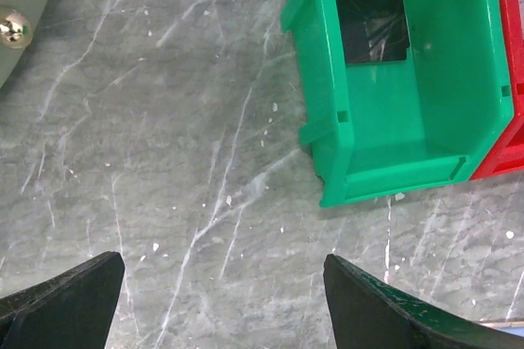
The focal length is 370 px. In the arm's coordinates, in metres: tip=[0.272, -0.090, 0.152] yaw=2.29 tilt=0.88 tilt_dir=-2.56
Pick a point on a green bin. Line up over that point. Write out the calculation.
Green bin: at (411, 124)
Where the gripper would land: (212, 239)
Offset right in the picture ≈ 0.166 m
Offset up in the picture ≈ 0.095 m
Picture right, in the arm's axes = (cos(yaw), sin(yaw)) = (cos(2.29), sin(2.29)) = (-0.659, 0.752)
Picture up, in the arm's axes = (-sin(yaw), cos(yaw)) = (-0.752, -0.659)
Move = offset right · picture right + offset up · picture up = 0.166 · (-0.659, 0.752) + 0.095 · (-0.752, -0.659) = (-0.181, 0.062) m
New position = tip + move = (0.272, -0.090) + (-0.181, 0.062) = (0.091, -0.028) m
Distance to move = √((-0.181)² + 0.062²) = 0.191 m
Lined up before moving (within 0.02 m)? 0.191 ≥ 0.02, so no
